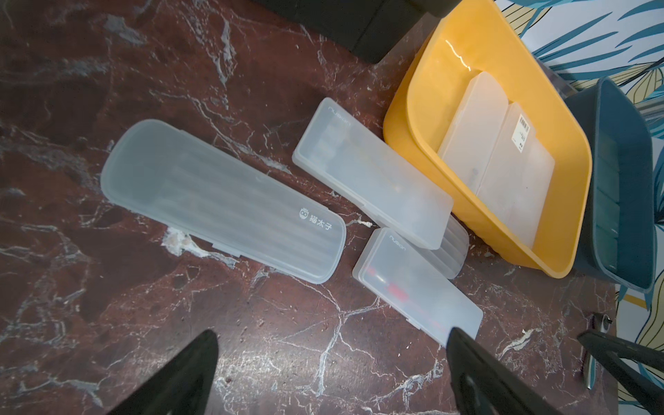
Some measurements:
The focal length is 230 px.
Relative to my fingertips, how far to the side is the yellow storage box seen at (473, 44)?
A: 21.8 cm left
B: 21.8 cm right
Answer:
B: 21.8 cm right
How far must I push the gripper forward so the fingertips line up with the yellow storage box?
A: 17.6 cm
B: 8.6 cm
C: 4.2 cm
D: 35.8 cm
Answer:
D: 35.8 cm
